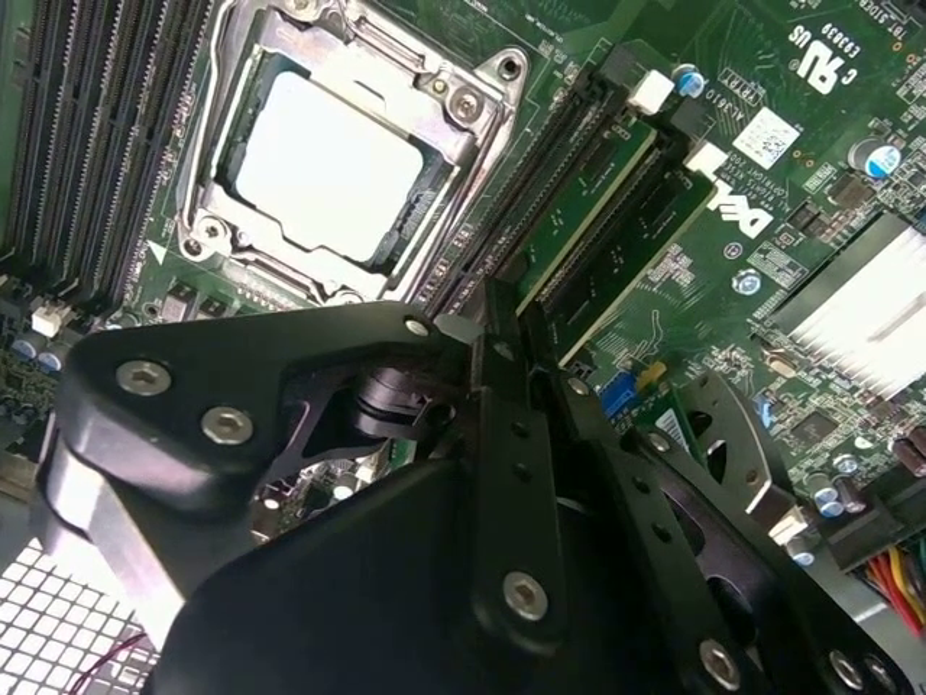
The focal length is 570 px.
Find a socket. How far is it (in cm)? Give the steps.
Location: (330, 161)
Endpoints: (204, 112), (478, 195)
Span in the image = sqrt((478 - 204)**2 + (195 - 112)**2) = 286 px
True span ~ 7.7 cm
Depth = focal length * true span / span in the image = 570 * 7.7 / 286 = 15.3 cm
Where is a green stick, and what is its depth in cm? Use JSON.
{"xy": [586, 197], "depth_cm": 14.8}
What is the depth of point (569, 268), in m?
0.167
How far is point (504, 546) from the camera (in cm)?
6.8
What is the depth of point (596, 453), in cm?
9.9
